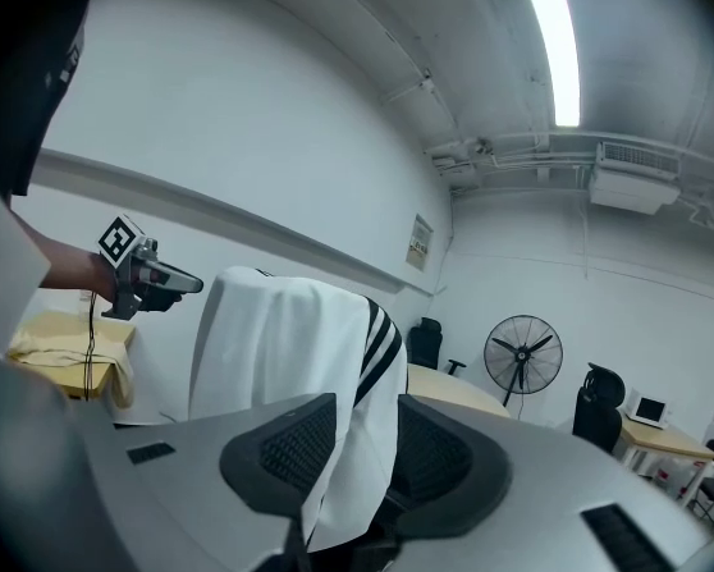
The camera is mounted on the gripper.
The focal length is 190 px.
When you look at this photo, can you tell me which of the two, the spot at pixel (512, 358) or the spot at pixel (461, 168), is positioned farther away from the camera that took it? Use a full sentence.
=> Between the spot at pixel (512, 358) and the spot at pixel (461, 168), the one lying at greater depth is the spot at pixel (461, 168).
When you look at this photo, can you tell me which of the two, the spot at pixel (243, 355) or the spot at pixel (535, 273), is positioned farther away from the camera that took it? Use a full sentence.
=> Between the spot at pixel (243, 355) and the spot at pixel (535, 273), the one lying at greater depth is the spot at pixel (535, 273).
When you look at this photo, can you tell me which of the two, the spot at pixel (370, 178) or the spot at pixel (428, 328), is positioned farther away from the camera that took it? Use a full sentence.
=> Between the spot at pixel (370, 178) and the spot at pixel (428, 328), the one lying at greater depth is the spot at pixel (428, 328).
